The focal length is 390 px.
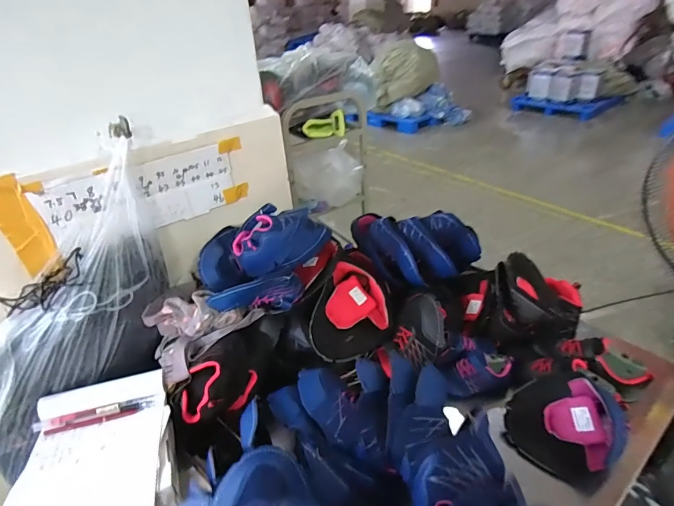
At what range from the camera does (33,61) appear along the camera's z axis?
2.261 feet

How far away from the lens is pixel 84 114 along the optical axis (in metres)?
0.748

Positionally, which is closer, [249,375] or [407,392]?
[407,392]

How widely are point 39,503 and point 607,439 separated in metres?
0.845

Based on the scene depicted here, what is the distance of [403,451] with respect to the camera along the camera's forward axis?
534mm

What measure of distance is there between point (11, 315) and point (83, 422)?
8.60 inches

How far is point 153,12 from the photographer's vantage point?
801 millimetres

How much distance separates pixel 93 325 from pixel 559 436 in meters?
0.811

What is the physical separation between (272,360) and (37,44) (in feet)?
2.308

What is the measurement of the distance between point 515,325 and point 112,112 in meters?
0.918

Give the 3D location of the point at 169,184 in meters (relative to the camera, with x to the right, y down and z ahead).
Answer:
(-0.335, -0.136, 0.788)

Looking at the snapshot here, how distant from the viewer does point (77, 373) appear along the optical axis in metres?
0.686

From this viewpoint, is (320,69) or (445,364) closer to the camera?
(445,364)

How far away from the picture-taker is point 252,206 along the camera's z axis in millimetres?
931

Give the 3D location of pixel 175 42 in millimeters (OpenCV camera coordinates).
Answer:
(-340, -444, 832)

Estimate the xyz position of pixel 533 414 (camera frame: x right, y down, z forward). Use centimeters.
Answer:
(34.3, 28.1, 68.8)

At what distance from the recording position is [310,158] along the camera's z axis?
127.1cm

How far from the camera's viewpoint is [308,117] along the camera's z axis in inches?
47.88

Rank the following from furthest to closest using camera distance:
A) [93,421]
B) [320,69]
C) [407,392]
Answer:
[320,69], [93,421], [407,392]

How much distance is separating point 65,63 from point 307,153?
2.206ft

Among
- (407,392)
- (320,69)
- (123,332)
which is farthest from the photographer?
(320,69)

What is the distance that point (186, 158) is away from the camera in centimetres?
78.7

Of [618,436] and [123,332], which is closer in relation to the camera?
[618,436]
